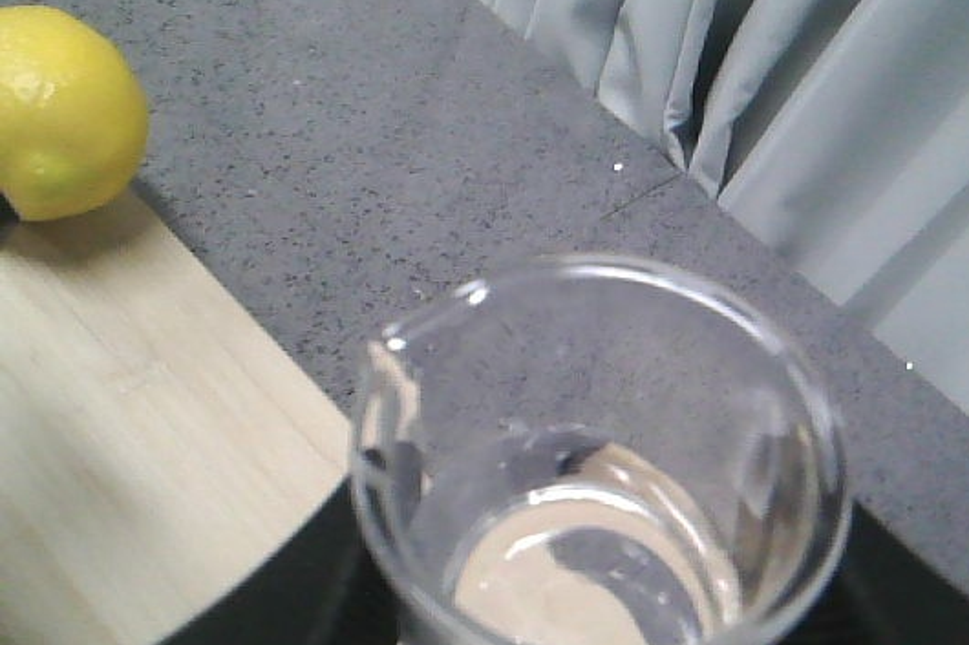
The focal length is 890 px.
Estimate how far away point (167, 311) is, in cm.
31.1
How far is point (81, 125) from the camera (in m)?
0.28
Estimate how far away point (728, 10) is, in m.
0.52
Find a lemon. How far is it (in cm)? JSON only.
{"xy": [70, 94], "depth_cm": 27.4}
